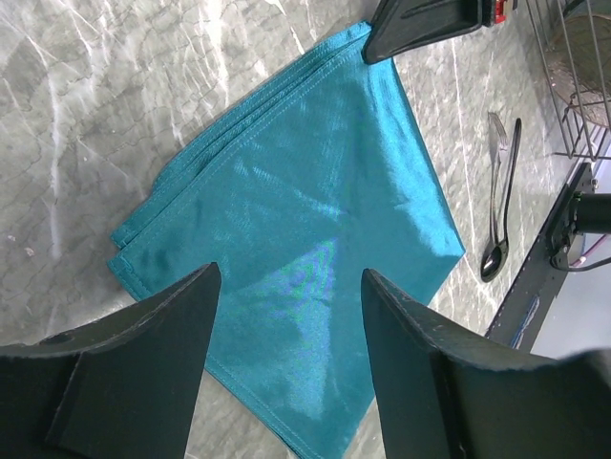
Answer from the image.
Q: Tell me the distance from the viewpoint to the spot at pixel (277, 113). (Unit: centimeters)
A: 23.8 cm
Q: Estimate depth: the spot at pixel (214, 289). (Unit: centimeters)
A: 14.3 cm
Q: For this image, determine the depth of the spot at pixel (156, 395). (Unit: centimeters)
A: 9.0 cm
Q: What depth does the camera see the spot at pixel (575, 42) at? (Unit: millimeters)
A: 429 mm
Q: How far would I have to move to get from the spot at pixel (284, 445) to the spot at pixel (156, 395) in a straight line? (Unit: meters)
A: 0.210 m
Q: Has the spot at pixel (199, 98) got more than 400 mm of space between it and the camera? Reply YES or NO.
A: NO
